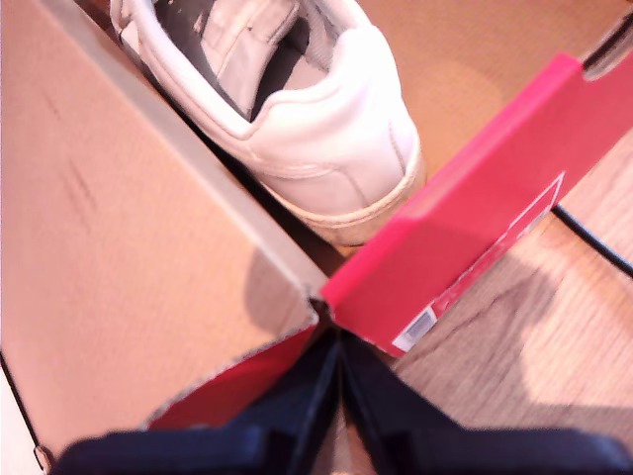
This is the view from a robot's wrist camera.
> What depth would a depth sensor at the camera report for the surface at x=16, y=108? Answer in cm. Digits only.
19.3
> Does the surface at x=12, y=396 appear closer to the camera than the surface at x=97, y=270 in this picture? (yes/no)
no
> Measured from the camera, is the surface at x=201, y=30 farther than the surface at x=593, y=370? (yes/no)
yes
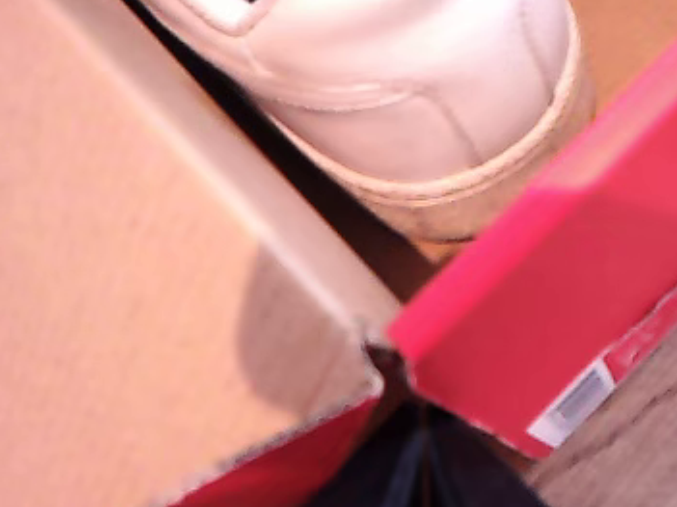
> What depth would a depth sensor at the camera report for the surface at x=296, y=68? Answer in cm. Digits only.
14.9
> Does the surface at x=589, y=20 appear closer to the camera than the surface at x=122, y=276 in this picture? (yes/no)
no
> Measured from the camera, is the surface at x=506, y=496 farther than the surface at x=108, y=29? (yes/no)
no
